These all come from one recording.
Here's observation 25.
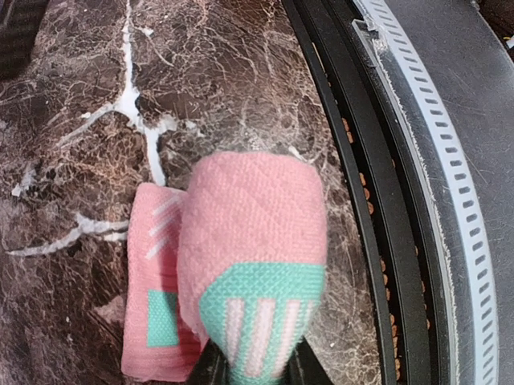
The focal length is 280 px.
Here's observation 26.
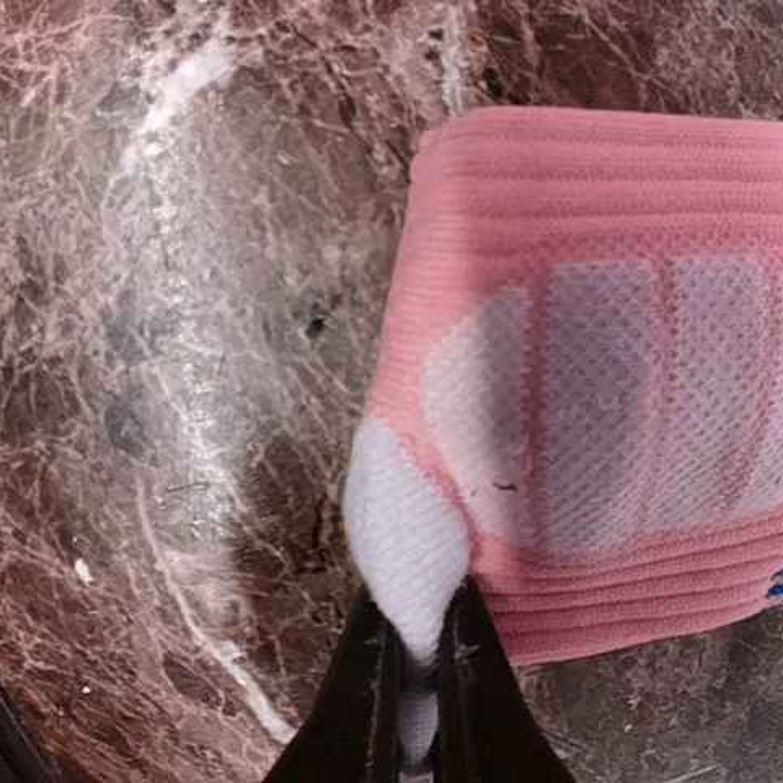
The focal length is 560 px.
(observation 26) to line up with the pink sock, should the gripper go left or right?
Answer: Right
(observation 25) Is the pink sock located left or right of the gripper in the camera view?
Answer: Left
